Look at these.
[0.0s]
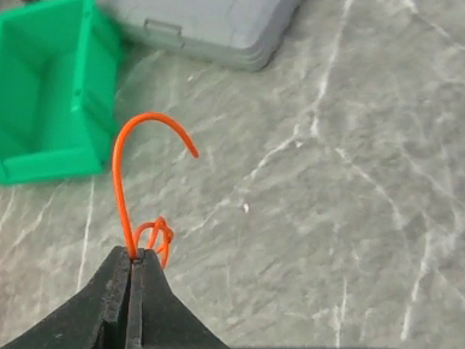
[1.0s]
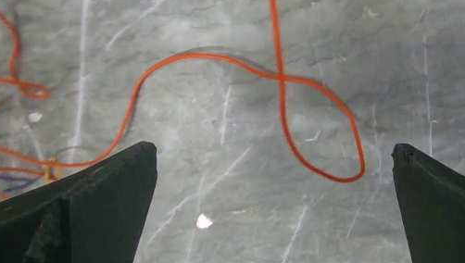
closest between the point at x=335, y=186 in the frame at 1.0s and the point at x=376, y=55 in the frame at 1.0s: The point at x=376, y=55 in the frame at 1.0s.
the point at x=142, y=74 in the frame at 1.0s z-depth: 197 mm.
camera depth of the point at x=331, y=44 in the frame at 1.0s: 161 mm.
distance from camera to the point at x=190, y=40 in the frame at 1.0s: 182 mm.
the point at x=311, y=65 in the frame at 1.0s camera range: 168 mm.
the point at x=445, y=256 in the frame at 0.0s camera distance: 402 mm.
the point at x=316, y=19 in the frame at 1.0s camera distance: 159 mm.
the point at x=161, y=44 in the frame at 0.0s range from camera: 529 mm.
